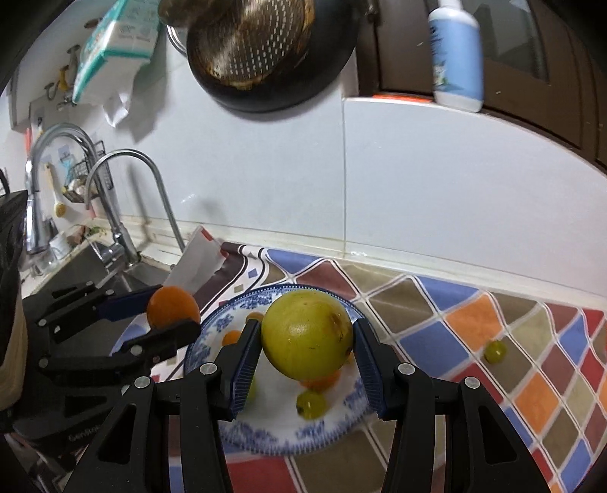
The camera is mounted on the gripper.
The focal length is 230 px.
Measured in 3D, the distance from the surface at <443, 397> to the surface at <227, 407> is 0.073 m.
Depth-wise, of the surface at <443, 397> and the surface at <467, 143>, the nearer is the surface at <443, 397>.
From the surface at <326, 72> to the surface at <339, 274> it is 0.247 m.
